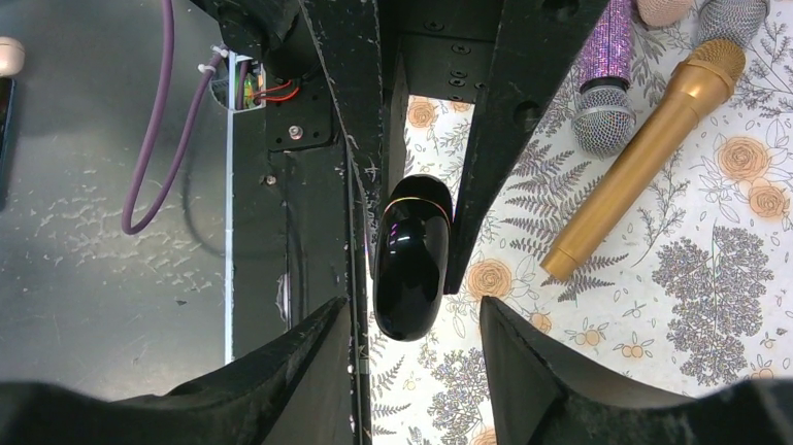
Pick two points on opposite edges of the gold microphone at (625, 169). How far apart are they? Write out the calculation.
Physical span ≈ 23.0 cm
Edge pixels: (541, 266), (735, 44)
Apparent span = √((735 − 541)² + (266 − 44)²) = 295 px
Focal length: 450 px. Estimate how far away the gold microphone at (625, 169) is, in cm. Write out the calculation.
Distance = focal length × physical span / apparent span = 450 × 23.0 / 295 = 35.1 cm
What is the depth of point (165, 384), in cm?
44.0
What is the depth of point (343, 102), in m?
0.13
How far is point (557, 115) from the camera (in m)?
0.41
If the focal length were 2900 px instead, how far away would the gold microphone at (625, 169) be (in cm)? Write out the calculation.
Distance = focal length × physical span / apparent span = 2900 × 23.0 / 295 = 226.1 cm
